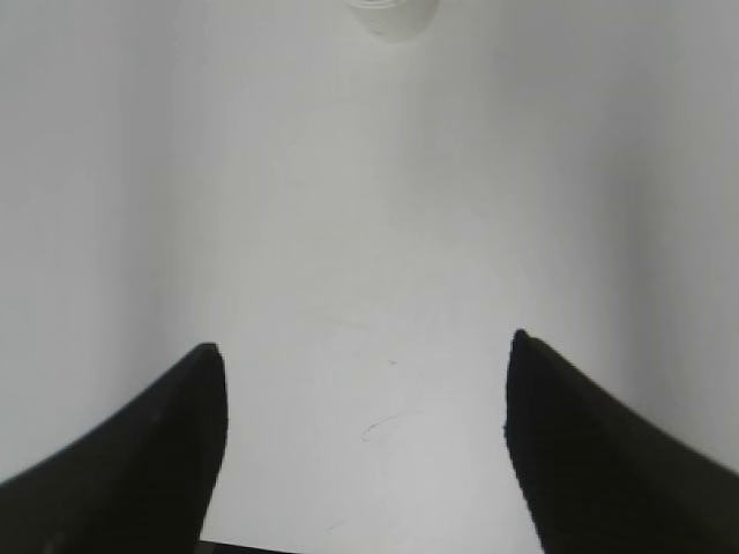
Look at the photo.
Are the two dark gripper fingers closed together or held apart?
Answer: Held apart
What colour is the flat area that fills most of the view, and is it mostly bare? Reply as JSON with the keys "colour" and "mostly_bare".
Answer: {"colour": "pale grey", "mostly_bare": true}
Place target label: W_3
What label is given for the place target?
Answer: W_3
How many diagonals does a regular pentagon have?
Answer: A regular pentagon has five diagonals.
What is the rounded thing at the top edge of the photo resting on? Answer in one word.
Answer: Surface
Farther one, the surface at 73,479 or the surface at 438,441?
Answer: surface at 438,441
